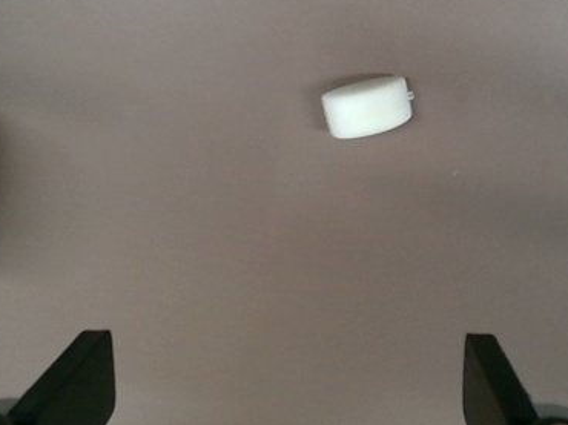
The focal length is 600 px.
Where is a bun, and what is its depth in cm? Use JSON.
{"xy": [366, 108], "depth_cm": 43.3}
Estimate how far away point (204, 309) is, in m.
0.506
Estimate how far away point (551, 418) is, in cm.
11.0
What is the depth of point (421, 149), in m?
0.472
